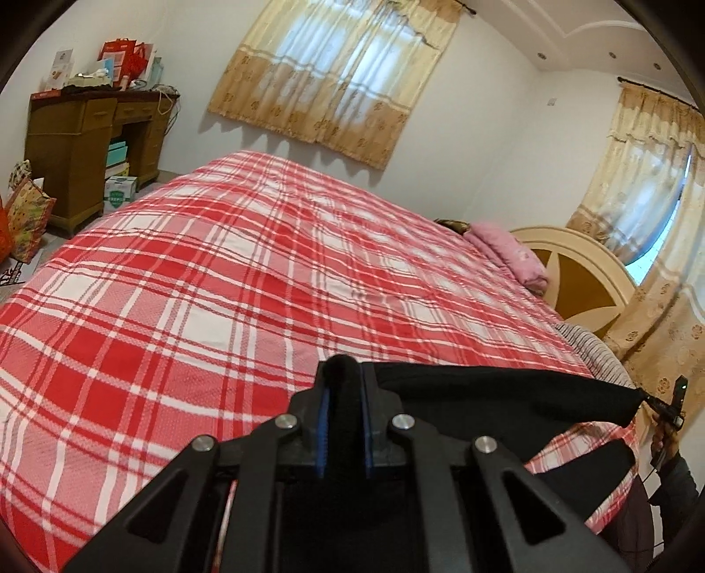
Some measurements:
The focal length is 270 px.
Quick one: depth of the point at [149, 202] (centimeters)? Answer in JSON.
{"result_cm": 35.7}
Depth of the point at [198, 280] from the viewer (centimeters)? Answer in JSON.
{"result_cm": 26.1}
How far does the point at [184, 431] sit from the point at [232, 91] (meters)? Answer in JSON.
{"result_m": 2.268}
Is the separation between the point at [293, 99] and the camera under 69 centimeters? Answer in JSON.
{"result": false}
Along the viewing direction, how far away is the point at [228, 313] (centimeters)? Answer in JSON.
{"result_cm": 25.2}
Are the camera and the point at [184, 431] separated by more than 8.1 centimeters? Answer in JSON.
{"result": true}
